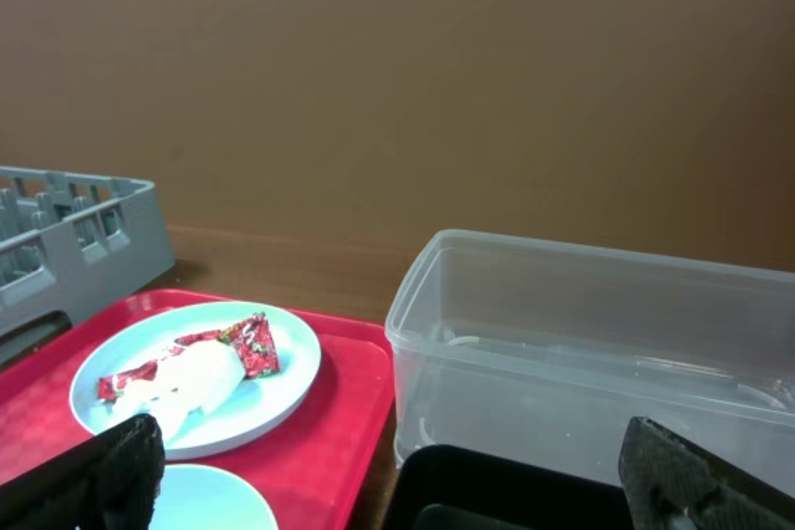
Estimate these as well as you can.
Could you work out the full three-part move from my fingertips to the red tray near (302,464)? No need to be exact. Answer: 6 cm left, 18 cm down, 16 cm forward
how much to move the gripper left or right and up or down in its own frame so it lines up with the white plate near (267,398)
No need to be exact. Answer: 10 cm left, 17 cm down
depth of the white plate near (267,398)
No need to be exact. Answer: Roughly 36 cm
